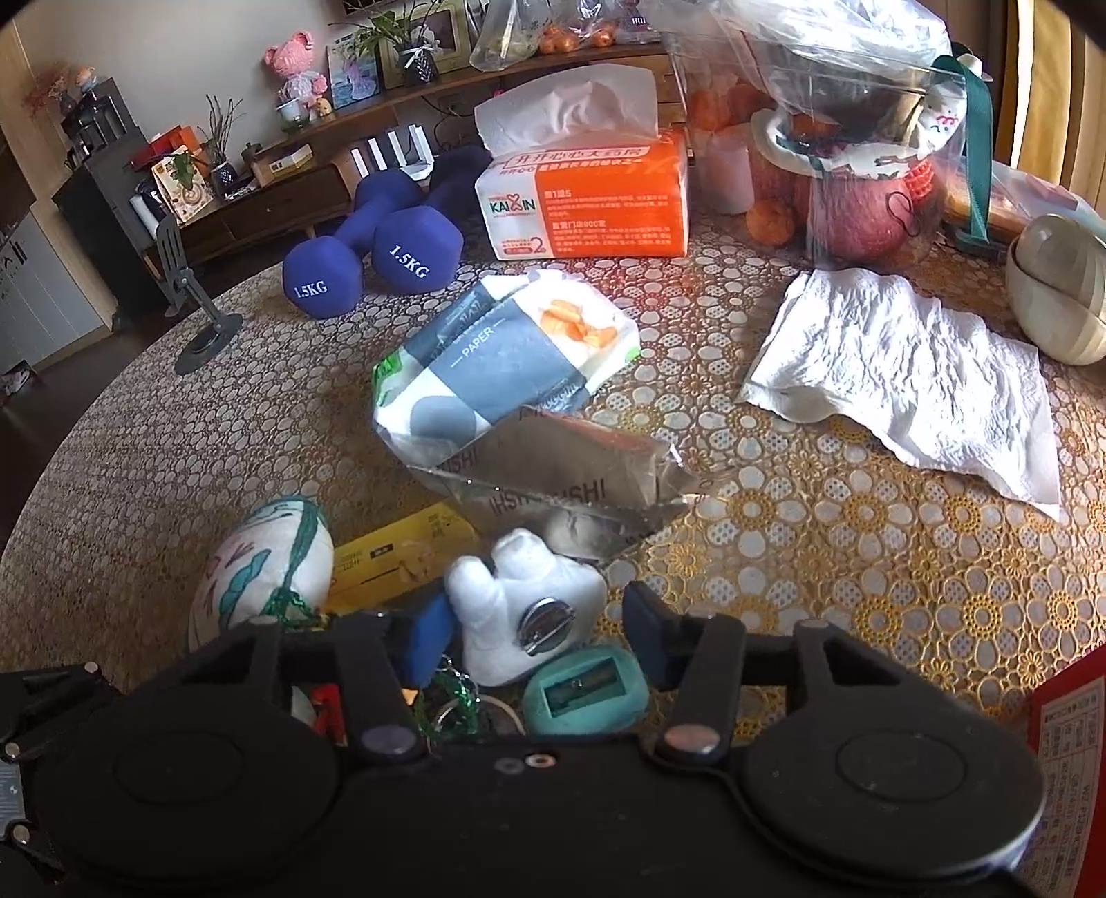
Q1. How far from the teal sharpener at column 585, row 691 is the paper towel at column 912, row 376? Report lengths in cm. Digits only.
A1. 21.4

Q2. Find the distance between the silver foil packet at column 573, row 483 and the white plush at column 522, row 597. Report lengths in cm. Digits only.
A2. 3.5

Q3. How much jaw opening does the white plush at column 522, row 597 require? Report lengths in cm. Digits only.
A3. 4.3

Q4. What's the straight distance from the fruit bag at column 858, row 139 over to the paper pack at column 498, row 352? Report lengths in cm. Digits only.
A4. 24.4

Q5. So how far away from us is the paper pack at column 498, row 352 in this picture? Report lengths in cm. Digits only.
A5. 21.0

